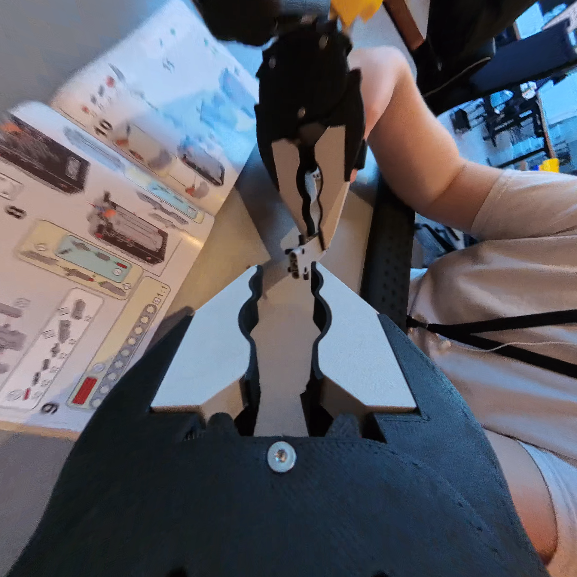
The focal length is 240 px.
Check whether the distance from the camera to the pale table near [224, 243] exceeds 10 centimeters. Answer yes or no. Yes.
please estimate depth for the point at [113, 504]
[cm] Depth: 4.4 centimeters.
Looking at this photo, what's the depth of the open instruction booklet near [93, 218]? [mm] The camera is 155 millimeters from the open instruction booklet near [93, 218].
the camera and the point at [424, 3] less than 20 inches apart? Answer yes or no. No.
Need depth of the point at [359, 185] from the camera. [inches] The camera is 15.1 inches from the point at [359, 185].
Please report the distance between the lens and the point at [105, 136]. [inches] The point at [105, 136] sits about 6.9 inches away.
